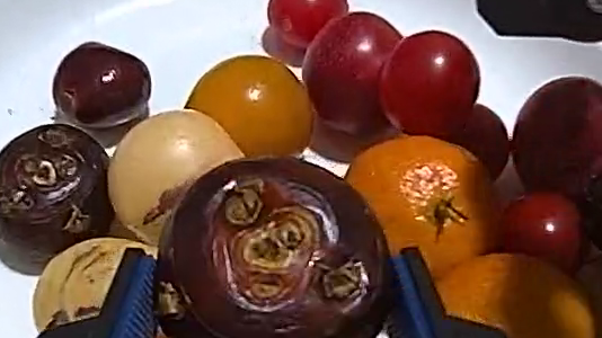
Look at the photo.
Operator: From this photo, how wide is the dark brown-purple fruit located at (100, 85)? Use a full sentence.
Robot: The width of the dark brown-purple fruit located at (100, 85) is 3.2cm.
Operator: depth of the dark brown-purple fruit located at (100, 85)
Use a full sentence.
Robot: From where the picture was taken, the dark brown-purple fruit located at (100, 85) is about 21.8cm away.
